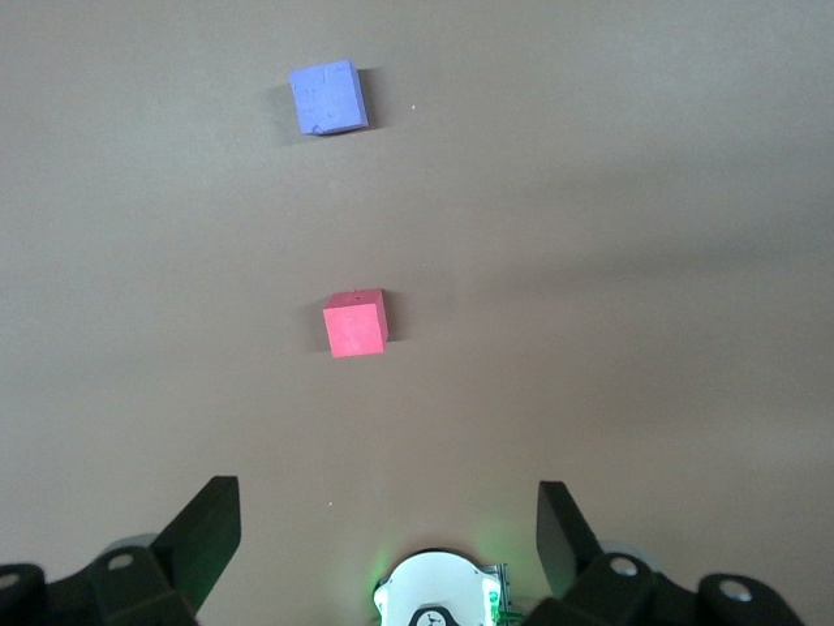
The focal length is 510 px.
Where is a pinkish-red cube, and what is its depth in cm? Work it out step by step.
Location: (355, 325)
Edge pixels: (352, 291), (360, 355)
Size in the image = √((360 - 352)² + (355 - 291)²) = 64 px
Actual size ≈ 7.7 cm
Depth = focal length · actual size / size in the image = 510 · 7.7 / 64 = 61.4 cm
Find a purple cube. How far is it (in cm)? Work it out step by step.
Location: (327, 99)
Edge pixels: (294, 106), (363, 92)
Size in the image = √((363 - 294)² + (106 - 92)²) = 70 px
Actual size ≈ 7.0 cm
Depth = focal length · actual size / size in the image = 510 · 7.0 / 70 = 51.0 cm
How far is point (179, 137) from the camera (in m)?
0.559
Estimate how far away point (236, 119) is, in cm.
55.2
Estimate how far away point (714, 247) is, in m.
0.587
